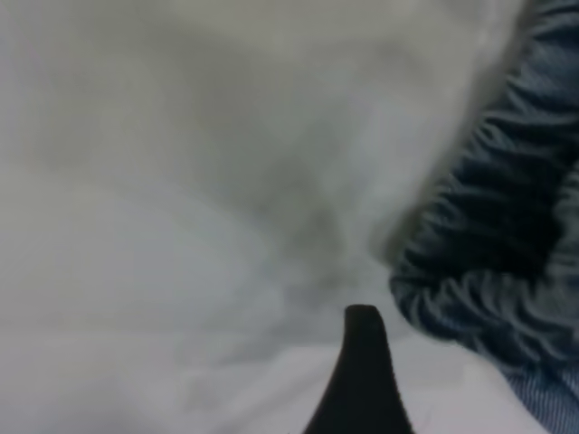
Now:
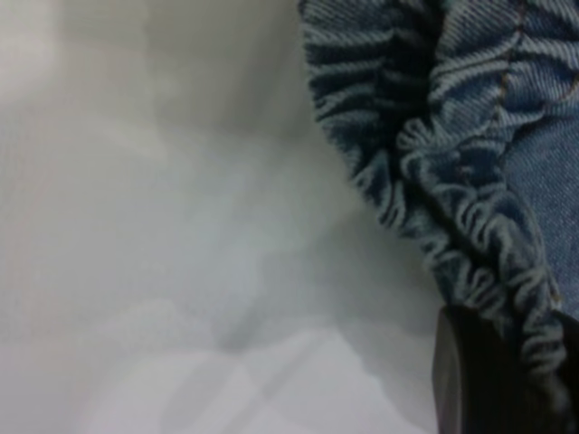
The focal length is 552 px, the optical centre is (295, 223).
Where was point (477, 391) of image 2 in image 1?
on the gripper
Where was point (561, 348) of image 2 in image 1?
on the gripper
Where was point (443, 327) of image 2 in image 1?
on the gripper
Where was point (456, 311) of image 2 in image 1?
on the gripper
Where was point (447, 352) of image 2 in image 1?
on the gripper
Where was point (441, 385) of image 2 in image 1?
on the gripper
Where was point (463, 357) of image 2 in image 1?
on the gripper
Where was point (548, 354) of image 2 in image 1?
on the gripper
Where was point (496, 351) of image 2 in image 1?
on the gripper
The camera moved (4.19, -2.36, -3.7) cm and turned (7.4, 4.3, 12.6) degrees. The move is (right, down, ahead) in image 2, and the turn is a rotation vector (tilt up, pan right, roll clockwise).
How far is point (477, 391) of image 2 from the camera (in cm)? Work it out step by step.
In image 1: it moves with the camera, so can't triangulate
Depth: about 9.2 cm
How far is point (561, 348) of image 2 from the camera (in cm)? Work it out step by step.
In image 1: it moves with the camera, so can't triangulate
Depth: about 10.7 cm
